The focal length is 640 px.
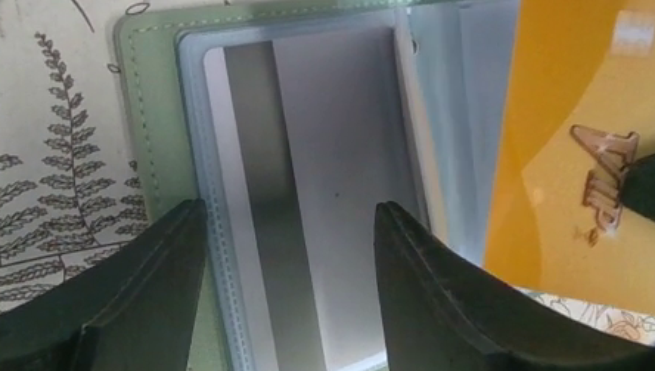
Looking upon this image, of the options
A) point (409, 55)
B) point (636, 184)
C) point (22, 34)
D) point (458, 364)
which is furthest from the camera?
point (409, 55)

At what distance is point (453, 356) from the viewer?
0.078m

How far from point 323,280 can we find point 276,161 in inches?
1.42

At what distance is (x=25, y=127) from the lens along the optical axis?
0.428 feet

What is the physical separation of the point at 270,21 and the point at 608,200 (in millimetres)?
97

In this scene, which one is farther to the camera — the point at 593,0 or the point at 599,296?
the point at 599,296

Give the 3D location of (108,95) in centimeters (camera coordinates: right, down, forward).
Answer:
(-4.9, -2.0, 13.9)

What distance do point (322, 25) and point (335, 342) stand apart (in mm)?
87

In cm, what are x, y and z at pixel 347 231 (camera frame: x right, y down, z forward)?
(0.5, 1.2, 17.9)

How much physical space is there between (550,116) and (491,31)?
0.049 metres

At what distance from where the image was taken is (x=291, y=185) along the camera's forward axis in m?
0.167

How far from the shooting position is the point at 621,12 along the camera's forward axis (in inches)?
5.74

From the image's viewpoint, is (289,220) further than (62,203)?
Yes

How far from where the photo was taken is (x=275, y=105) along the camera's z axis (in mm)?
162

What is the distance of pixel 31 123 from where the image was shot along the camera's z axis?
131mm

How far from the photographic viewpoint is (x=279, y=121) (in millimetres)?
163

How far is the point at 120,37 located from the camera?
5.45 inches

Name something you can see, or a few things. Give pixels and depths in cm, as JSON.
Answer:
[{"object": "orange credit card", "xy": [615, 113], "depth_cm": 15.5}, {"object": "green card holder", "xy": [151, 127], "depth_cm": 14.5}, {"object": "grey-white credit card", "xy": [320, 186], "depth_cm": 17.2}]
